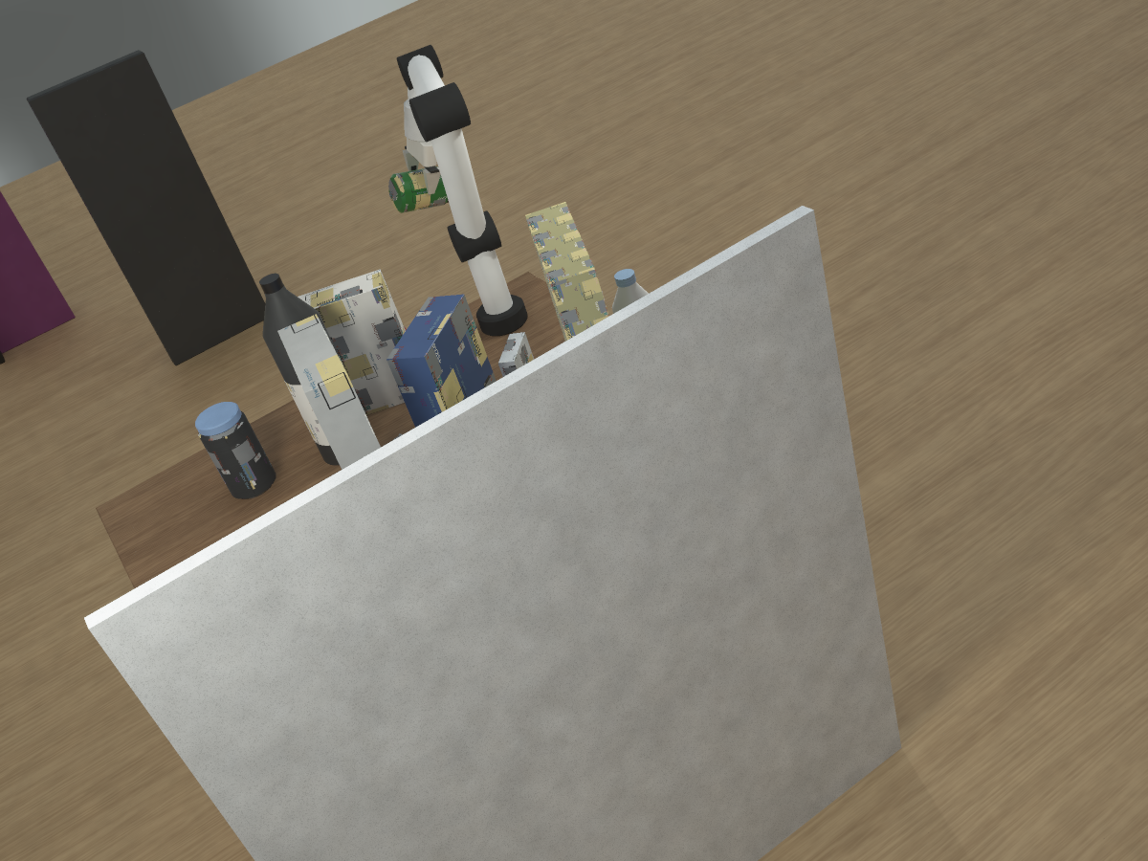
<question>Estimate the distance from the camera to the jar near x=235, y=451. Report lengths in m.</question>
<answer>1.77</answer>
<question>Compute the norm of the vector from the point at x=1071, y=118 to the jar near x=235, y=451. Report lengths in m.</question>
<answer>2.68</answer>
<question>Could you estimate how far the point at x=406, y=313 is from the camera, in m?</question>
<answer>3.52</answer>
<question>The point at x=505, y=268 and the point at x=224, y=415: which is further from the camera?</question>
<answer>point at x=505, y=268</answer>
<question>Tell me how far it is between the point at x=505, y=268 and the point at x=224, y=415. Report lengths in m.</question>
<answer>1.90</answer>
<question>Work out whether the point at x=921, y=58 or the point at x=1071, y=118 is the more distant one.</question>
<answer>point at x=921, y=58</answer>
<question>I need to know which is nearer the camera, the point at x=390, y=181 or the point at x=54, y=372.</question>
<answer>point at x=390, y=181</answer>
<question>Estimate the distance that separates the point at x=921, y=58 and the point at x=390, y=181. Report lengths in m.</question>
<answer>2.33</answer>
